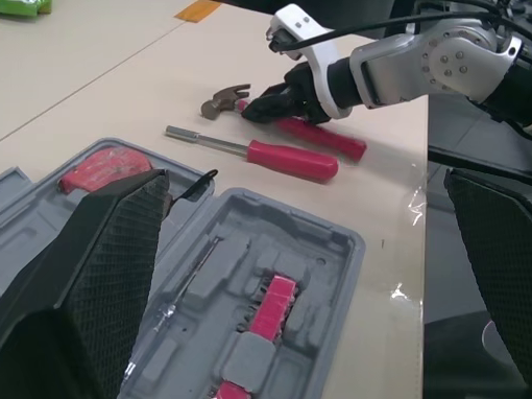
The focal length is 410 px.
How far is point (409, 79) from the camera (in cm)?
35.9
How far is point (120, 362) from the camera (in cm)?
7.1
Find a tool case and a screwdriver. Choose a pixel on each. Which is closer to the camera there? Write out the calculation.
Tool case: pixel (236, 239), depth ≈ 29.6 cm
Screwdriver: pixel (294, 161), depth ≈ 38.4 cm
Comparison: 29.6 < 38.4
Answer: tool case
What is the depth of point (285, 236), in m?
0.314
